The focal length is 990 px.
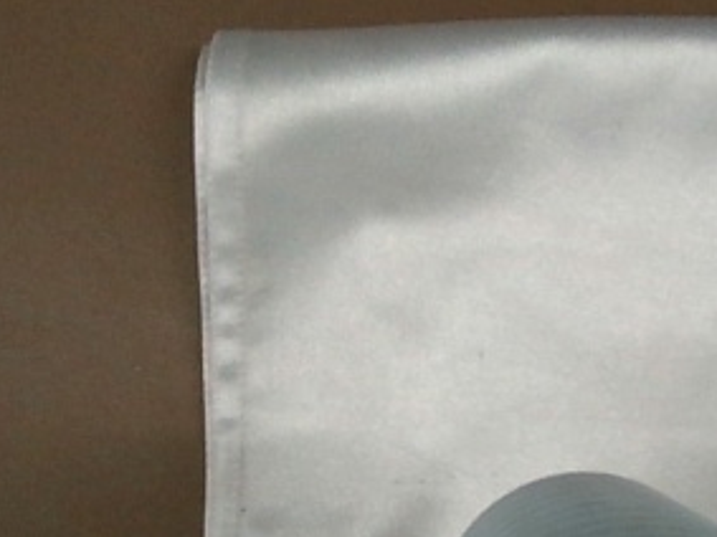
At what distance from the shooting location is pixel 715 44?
0.309 metres

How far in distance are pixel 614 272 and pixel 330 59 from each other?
0.365 feet

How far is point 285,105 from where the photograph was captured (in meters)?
0.312

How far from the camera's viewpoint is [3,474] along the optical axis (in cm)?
33.5

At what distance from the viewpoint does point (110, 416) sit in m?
0.333

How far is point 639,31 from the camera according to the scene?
1.026 feet

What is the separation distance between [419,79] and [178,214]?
0.091 meters

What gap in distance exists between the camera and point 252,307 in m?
0.320

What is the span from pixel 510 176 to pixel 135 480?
158mm

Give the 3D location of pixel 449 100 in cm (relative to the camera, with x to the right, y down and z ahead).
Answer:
(2.9, -5.2, 31.4)

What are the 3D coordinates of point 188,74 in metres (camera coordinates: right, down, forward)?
(-0.055, -0.063, 0.341)

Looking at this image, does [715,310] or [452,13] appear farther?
[452,13]

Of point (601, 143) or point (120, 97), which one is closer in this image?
point (601, 143)

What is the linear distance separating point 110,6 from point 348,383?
5.82 inches

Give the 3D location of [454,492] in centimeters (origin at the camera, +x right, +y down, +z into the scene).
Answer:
(3.1, 7.3, 31.3)

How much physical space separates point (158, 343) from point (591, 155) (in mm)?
154

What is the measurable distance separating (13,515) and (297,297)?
0.393 feet

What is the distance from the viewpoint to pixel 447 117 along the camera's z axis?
31.4cm

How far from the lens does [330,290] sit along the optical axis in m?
0.319

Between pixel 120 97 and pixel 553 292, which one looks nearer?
pixel 553 292

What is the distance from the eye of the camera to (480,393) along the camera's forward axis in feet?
1.032
